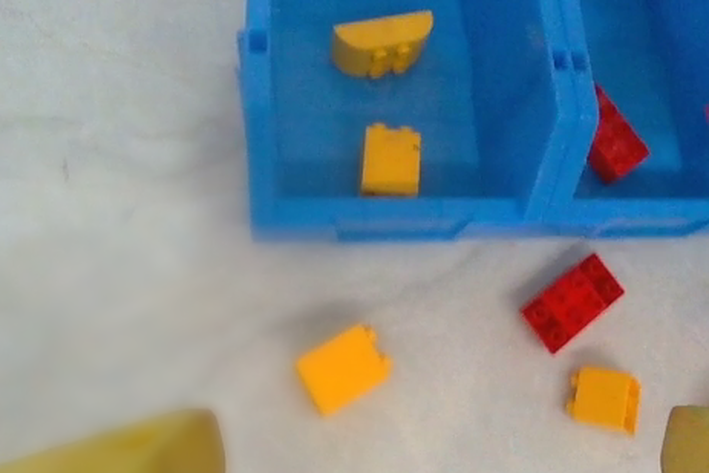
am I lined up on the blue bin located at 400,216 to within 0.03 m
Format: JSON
{"result": false}
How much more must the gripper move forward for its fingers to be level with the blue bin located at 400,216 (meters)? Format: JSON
{"result_m": 0.208}
